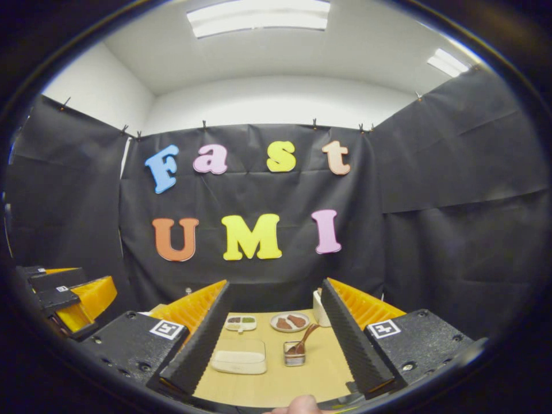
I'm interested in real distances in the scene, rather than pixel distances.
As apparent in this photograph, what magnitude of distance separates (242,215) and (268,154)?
51.7cm

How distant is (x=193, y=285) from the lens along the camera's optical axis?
0.99m

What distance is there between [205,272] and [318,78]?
286.5cm

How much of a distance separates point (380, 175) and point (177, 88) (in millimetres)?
2792

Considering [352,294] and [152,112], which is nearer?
[352,294]

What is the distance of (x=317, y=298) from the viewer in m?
0.79

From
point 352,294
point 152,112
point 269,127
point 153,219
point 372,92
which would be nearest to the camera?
point 352,294

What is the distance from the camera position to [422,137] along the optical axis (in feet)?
2.69

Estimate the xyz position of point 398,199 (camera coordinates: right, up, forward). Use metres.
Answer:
(0.831, 0.064, 1.050)

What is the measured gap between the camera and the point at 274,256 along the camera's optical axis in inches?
43.24

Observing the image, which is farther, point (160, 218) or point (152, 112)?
point (152, 112)

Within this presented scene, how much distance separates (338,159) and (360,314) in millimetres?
1378

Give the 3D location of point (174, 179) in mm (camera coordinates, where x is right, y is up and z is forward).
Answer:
(-680, 211, 1095)

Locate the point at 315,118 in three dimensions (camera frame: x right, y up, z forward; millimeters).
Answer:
(358, 905, 1453)

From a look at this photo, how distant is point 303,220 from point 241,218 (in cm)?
39.8

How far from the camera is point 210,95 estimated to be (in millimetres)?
1700

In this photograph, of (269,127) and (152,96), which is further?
(152,96)

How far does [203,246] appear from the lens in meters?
1.06

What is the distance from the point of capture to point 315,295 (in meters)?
0.83

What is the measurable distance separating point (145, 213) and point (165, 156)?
1.596ft

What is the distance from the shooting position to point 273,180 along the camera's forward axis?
1.22m

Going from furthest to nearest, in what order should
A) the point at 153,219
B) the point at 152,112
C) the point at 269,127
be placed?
the point at 152,112 → the point at 269,127 → the point at 153,219

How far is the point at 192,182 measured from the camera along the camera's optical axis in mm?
1135
